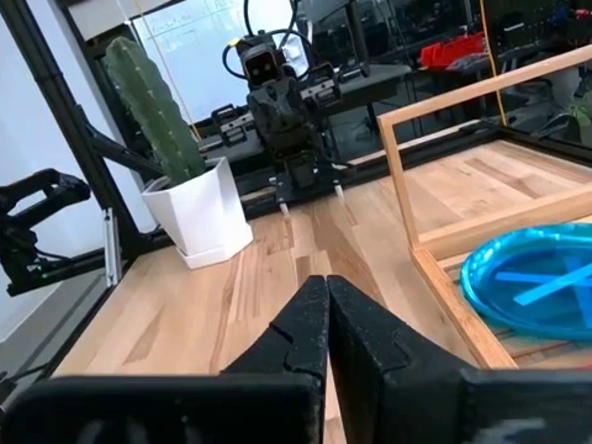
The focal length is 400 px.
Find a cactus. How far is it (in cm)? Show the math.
Location: (132, 72)
Endpoints: (115, 40), (193, 177)
Apparent size = √((193 - 115)² + (177 - 40)²) = 158 px
Actual size ≈ 21.6 cm
Distance from the camera = focal length · actual size / apparent size = 400 · 21.6 / 158 = 54.7 cm
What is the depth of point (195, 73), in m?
3.33
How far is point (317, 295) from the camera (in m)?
0.09
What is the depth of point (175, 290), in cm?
58.7
